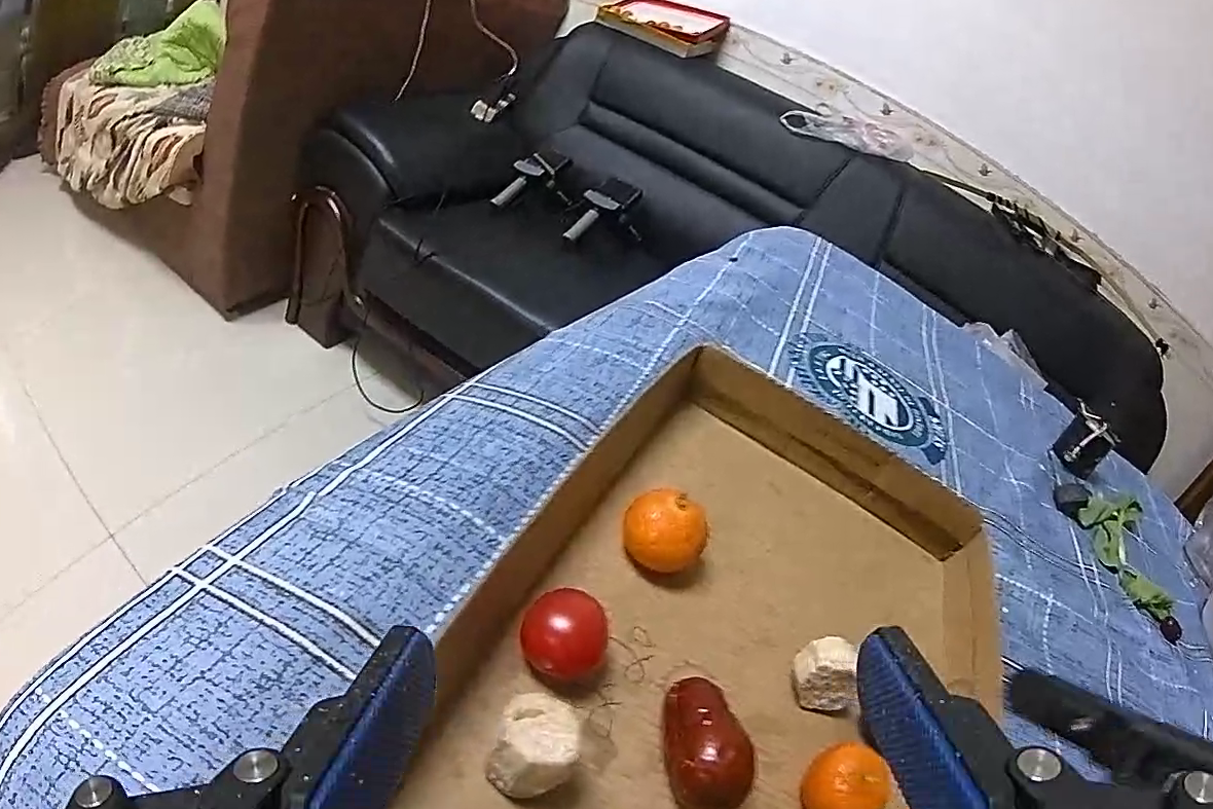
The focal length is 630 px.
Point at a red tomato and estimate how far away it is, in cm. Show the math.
Location: (561, 630)
Edges: (564, 587), (564, 683)
Size in the image = 683 - 587 = 96 px
Actual size ~ 3.2 cm
Distance from the camera = focal length * actual size / size in the image = 630 * 3.2 / 96 = 21.0 cm
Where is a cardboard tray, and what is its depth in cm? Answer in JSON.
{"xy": [831, 532], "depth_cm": 33.2}
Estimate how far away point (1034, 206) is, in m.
1.32
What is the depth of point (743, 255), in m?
0.58
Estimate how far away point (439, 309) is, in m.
1.15
